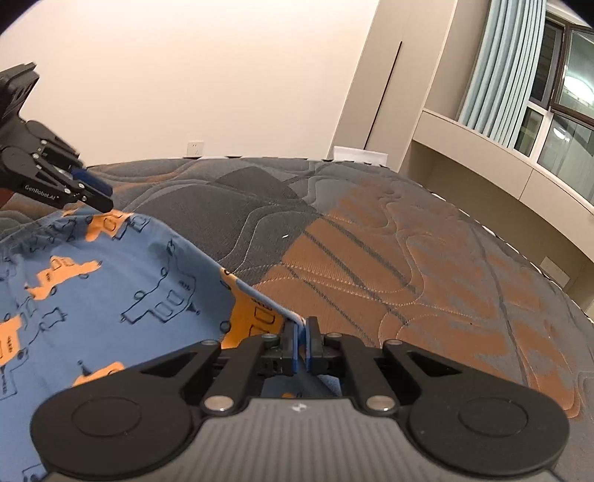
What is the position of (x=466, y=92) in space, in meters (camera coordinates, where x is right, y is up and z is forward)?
(1.143, 1.152, 1.384)

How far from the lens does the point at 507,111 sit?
3.938ft

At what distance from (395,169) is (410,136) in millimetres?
223

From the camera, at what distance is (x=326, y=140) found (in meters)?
1.72

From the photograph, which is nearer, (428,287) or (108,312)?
(108,312)

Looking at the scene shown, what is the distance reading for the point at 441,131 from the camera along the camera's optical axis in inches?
48.48

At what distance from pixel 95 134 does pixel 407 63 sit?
1692 mm

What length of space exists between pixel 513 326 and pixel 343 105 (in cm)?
169.5

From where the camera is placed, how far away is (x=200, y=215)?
0.37 m

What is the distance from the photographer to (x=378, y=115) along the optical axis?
4.839ft

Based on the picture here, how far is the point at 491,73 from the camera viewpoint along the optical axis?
1.18 metres

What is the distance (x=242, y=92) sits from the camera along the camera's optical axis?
1198mm

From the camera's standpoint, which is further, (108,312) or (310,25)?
(310,25)

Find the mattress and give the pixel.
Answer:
(371,241)

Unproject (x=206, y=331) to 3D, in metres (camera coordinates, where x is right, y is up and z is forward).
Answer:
(-0.068, -0.052, 0.185)

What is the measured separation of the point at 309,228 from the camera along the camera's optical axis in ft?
1.40

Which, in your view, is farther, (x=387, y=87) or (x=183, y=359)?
(x=387, y=87)

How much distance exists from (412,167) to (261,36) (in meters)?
1.16
